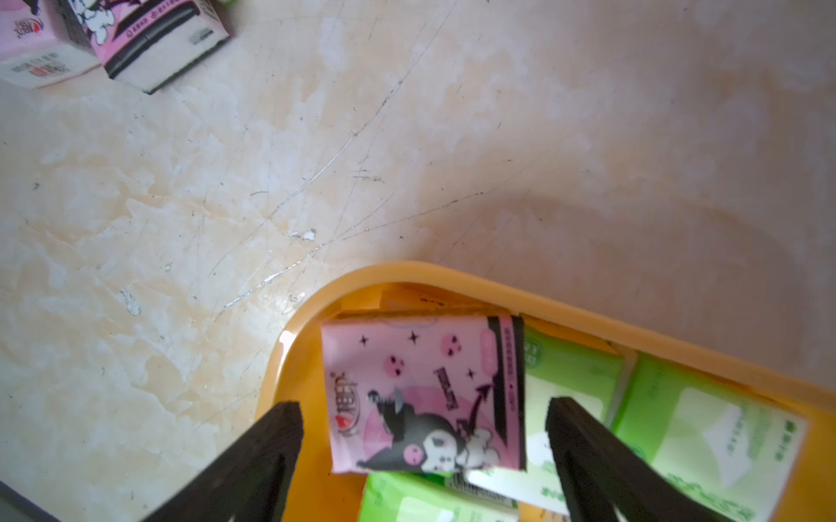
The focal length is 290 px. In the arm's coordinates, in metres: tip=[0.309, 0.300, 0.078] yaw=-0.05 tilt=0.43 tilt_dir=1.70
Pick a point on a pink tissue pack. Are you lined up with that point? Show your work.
Pink tissue pack: at (425, 390)
Where the gripper would land: (422, 414)
Gap right in the image ≈ 0.002 m
Gap up in the image ≈ 0.007 m
Image right, in the arm's axes = (cos(yaw), sin(yaw)) = (cos(-0.05), sin(-0.05)) = (0.999, -0.050)
Image up, in the arm's axes = (-sin(yaw), cos(yaw)) = (0.050, 0.999)
Move = gap right × image right + gap up × image up = 0.002 × (0.999, -0.050) + 0.007 × (0.050, 0.999) = (0.002, 0.007) m
Target = tip + move = (0.309, 0.300) + (0.002, 0.007) = (0.311, 0.307) m
Distance to move = √(0.002² + 0.007²) = 0.007 m
Lined up (within 0.02 m)? 0.007 < 0.02, so yes
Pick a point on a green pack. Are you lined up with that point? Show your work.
Green pack: at (402, 497)
Where the gripper would land: (422, 414)
Gap right in the image ≈ -0.011 m
Gap up in the image ≈ -0.055 m
Image right, in the arm's axes = (cos(yaw), sin(yaw)) = (cos(-0.05), sin(-0.05)) = (0.999, -0.050)
Image up, in the arm's axes = (-sin(yaw), cos(yaw)) = (0.050, 0.999)
Move = gap right × image right + gap up × image up = -0.011 × (0.999, -0.050) + (-0.055) × (0.050, 0.999) = (-0.014, -0.054) m
Target = tip + move = (0.309, 0.300) + (-0.014, -0.054) = (0.295, 0.246) m
Distance to move = √((-0.014)² + (-0.054)²) = 0.056 m
Lined up (within 0.02 m)? 0.056 ≥ 0.02, so no
